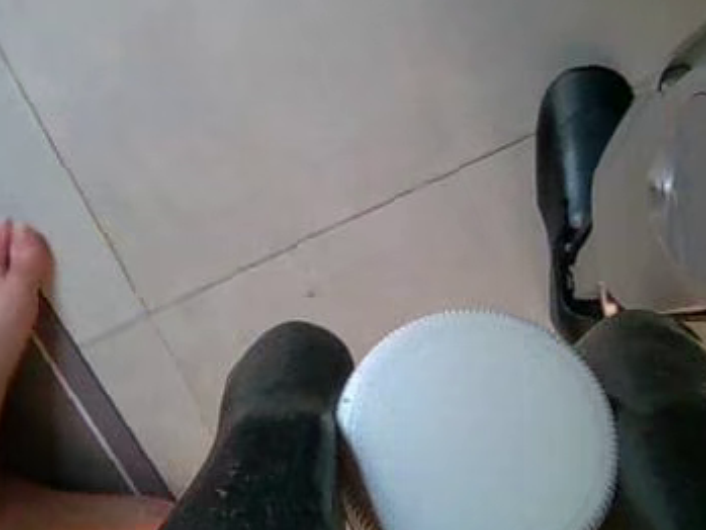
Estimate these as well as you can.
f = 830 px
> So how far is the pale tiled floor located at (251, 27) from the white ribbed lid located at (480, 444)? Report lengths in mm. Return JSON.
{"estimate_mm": 578}
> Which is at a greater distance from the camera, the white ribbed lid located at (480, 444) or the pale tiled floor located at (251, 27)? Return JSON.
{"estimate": "pale tiled floor"}
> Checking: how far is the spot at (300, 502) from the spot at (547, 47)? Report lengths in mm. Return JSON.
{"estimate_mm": 554}
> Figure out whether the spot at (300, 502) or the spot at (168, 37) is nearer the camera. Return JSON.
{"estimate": "spot at (300, 502)"}
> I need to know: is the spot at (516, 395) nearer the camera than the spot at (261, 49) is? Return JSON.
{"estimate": true}
